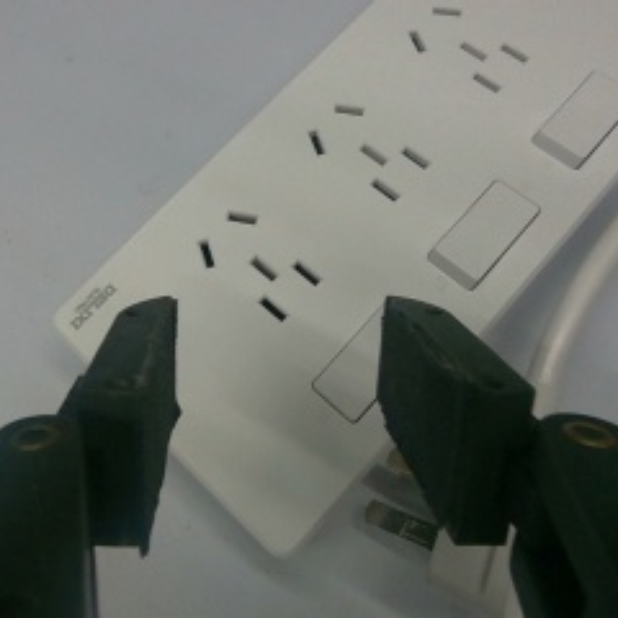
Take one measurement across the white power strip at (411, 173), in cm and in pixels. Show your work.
Real size ≈ 8.4 cm
Edges: (306, 68), (525, 287)
Size in the image = √((525 - 306)² + (287 - 68)²) = 310 px
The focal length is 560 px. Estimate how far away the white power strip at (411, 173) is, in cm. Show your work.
Distance = focal length · real size / size in the image = 560 · 8.4 / 310 = 15.2 cm
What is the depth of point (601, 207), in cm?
14.9
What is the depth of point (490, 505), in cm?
7.3
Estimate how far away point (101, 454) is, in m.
0.072
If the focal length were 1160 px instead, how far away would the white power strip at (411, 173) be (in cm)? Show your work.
Distance = focal length · real size / size in the image = 1160 · 8.4 / 310 = 31.4 cm
